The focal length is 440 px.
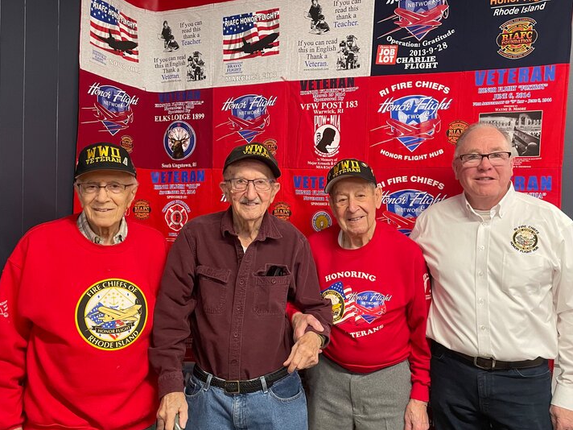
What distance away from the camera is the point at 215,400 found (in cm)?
149

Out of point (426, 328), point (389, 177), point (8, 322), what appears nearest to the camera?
point (8, 322)

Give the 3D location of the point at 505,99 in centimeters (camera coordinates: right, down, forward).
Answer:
(96, -51, 192)

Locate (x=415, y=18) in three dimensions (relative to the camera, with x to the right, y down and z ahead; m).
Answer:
(0.60, -0.91, 2.05)

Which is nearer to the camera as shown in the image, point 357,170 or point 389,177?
point 357,170

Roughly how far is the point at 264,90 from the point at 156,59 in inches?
28.7

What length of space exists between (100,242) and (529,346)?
1.62 meters

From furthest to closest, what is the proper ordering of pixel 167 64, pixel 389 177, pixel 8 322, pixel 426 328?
pixel 167 64 → pixel 389 177 → pixel 426 328 → pixel 8 322

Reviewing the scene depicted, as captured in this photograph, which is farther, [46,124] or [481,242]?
[46,124]

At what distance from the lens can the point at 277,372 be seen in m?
1.53

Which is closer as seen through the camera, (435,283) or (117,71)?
(435,283)

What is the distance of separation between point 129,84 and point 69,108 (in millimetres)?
383

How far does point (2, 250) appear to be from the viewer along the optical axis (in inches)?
75.2

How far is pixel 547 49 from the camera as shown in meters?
1.87

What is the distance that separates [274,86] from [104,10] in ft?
3.29

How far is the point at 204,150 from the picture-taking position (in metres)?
2.44

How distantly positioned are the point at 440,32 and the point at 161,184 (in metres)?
1.64

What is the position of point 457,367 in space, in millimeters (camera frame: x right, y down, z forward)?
(665, 593, 1670)

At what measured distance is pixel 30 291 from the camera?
4.79ft

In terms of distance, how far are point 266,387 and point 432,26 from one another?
5.64 ft

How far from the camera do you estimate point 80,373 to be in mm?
1451

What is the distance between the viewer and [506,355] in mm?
1599

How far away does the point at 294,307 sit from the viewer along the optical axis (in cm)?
163
